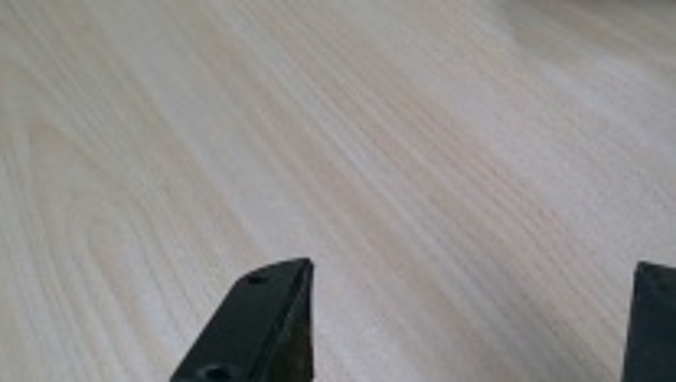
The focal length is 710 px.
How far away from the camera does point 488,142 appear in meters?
0.17

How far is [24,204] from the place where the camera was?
229 mm

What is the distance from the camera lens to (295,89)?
0.20 meters

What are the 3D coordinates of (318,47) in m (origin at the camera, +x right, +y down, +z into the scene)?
(-0.005, -0.040, 0.206)

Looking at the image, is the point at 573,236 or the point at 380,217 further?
the point at 380,217

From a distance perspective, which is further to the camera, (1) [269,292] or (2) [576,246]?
(2) [576,246]

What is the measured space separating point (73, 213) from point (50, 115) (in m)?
0.04

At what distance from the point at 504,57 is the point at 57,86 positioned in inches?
5.98

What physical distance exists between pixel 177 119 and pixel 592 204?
124mm

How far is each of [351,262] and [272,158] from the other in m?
0.04

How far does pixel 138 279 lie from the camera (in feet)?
0.64

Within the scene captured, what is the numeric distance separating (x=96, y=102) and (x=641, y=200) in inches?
6.67

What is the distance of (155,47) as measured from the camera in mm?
237

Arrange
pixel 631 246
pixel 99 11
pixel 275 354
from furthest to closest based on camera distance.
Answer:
pixel 99 11 > pixel 631 246 > pixel 275 354

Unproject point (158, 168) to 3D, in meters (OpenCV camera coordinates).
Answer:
(-0.051, -0.006, 0.212)

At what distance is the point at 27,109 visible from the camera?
25.0cm

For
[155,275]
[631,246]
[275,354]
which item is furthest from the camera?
[155,275]

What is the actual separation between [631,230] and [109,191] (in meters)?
0.15

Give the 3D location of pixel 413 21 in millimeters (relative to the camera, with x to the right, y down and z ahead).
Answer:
(21, -45, 196)

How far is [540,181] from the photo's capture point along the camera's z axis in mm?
158

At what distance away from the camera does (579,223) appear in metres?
0.15

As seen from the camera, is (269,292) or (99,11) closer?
(269,292)

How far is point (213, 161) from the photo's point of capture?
204 millimetres
